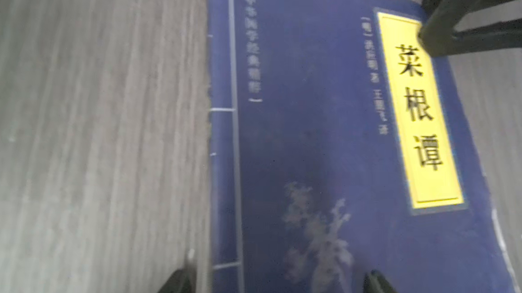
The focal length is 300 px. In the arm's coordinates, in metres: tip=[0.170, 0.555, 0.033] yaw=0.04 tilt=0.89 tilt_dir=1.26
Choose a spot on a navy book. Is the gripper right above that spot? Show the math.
Navy book: pixel (351, 190)
Going straight down, the gripper lands at: (267, 283)
Offset right in the picture ≈ 0.035 m
Offset up in the picture ≈ 0.030 m
Picture right, in the arm's axes = (cos(yaw), sin(yaw)) = (cos(0.04), sin(0.04)) = (0.999, 0.040)
Picture up, in the arm's axes = (-sin(yaw), cos(yaw)) = (-0.040, 0.999)
Move = offset right × picture right + offset up × picture up = 0.035 × (0.999, 0.040) + 0.030 × (-0.040, 0.999) = (0.034, 0.031) m
Target = tip + move = (0.170, 0.555) + (0.034, 0.031) = (0.204, 0.586) m
Distance to move = √(0.034² + 0.031²) = 0.046 m
Lined up (within 0.02 m)? 0.046 ≥ 0.02, so no
